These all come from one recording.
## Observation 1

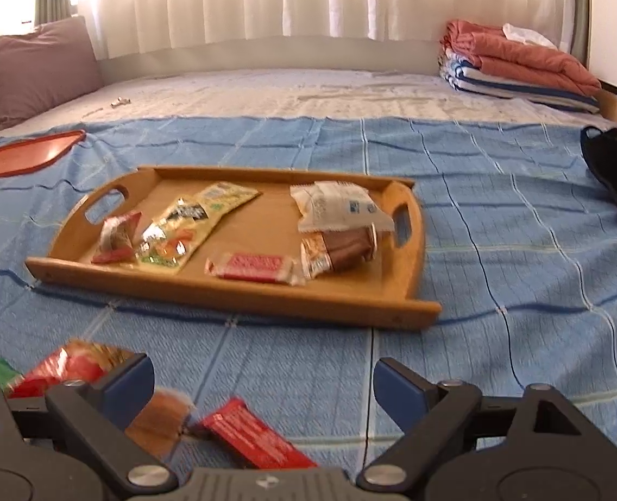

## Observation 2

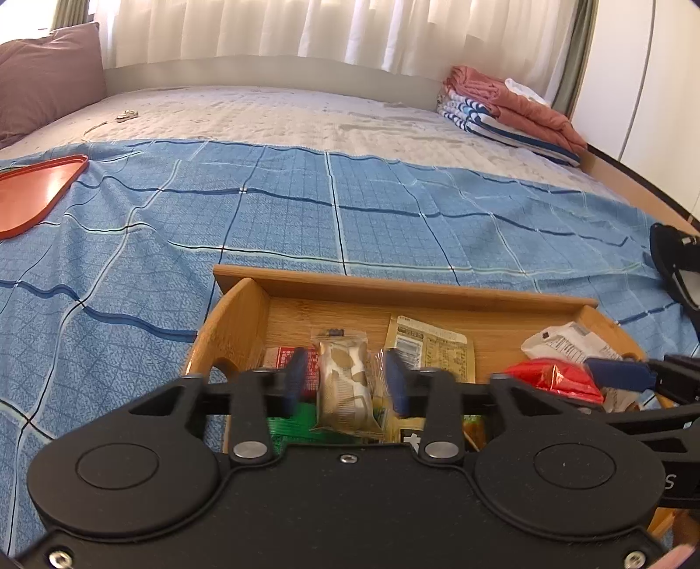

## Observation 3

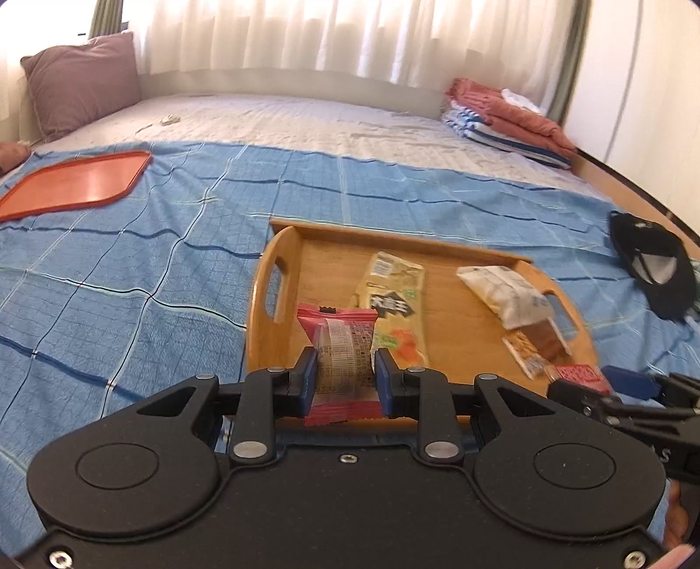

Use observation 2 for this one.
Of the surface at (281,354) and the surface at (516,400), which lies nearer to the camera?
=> The surface at (516,400) is in front.
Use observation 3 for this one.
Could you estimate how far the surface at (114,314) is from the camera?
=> Depth: 10.0 inches.
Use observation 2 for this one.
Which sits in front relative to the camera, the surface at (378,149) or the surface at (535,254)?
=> That would be the surface at (535,254).
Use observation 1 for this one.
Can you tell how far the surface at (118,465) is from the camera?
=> The surface at (118,465) sits about 2.1 inches away.
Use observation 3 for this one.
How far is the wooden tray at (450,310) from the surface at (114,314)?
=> Somewhere around 13.6 inches.
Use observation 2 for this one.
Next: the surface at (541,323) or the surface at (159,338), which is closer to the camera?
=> The surface at (159,338), by the look of it.
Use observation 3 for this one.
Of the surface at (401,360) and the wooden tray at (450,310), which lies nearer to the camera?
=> Pretty sure it's the surface at (401,360).
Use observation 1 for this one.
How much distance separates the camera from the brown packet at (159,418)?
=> It's 8.0 inches away.
